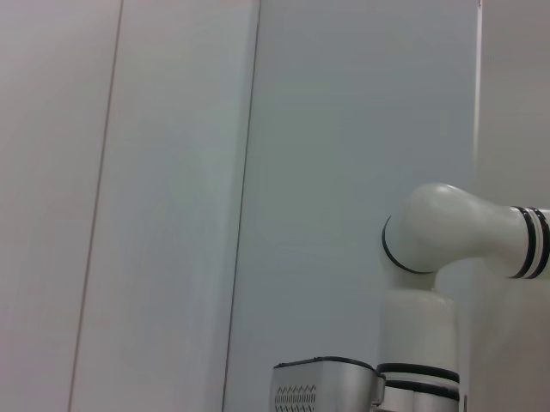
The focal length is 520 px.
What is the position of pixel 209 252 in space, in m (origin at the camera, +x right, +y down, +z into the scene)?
(-0.097, 0.071, 0.843)

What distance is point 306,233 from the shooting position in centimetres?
90.1

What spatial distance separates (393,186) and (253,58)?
0.361 metres

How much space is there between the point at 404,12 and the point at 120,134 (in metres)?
0.556

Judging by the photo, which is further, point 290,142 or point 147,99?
point 290,142

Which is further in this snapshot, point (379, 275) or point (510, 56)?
point (510, 56)

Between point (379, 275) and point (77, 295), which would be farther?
point (379, 275)

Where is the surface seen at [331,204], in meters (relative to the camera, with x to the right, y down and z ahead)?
(0.106, -0.007, 0.895)

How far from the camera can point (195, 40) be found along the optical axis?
0.791 m

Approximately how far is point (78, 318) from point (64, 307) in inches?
1.02

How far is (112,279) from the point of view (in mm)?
621

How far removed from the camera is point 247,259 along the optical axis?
928 millimetres

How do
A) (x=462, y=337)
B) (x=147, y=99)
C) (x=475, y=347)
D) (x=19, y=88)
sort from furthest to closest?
(x=475, y=347), (x=462, y=337), (x=147, y=99), (x=19, y=88)

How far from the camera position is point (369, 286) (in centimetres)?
85.6

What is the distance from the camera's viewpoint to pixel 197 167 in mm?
804

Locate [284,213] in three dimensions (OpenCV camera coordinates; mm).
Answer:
(26, 8, 920)

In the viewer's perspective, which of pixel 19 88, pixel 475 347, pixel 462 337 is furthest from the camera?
pixel 475 347

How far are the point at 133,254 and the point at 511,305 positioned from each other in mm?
1568

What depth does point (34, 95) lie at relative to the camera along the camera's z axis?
20.13 inches

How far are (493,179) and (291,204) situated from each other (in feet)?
4.103

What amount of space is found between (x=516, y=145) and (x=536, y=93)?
0.200 meters

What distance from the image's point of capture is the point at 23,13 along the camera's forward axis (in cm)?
49.8

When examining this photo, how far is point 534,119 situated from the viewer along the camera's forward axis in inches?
74.37
